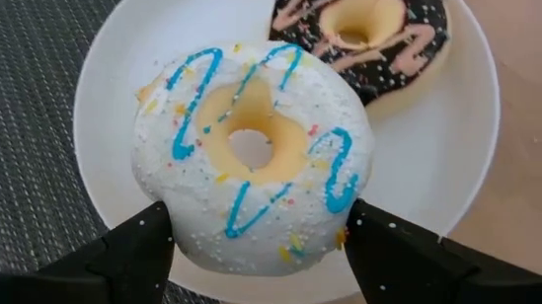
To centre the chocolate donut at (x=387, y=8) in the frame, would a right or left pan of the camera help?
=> Right
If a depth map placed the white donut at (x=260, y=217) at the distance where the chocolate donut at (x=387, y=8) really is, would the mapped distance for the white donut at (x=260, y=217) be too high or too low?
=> Too high
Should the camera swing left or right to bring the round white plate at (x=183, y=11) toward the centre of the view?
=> Left
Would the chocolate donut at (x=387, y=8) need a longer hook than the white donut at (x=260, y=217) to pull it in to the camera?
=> Yes
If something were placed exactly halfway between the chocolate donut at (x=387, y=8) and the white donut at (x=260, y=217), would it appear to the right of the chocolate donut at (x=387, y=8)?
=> No
